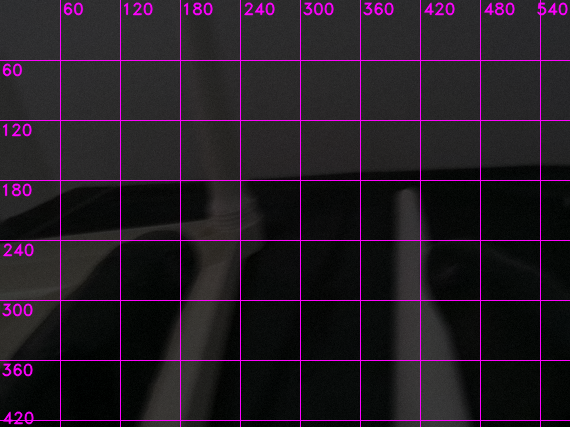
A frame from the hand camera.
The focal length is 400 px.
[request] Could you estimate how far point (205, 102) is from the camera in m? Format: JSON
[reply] {"result_m": 0.360}
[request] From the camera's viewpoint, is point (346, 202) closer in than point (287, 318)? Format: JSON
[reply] {"result": false}
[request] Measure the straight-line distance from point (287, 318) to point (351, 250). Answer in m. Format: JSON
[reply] {"result_m": 0.127}
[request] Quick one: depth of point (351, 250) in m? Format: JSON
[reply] {"result_m": 0.421}
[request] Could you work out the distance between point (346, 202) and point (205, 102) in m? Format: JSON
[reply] {"result_m": 0.259}
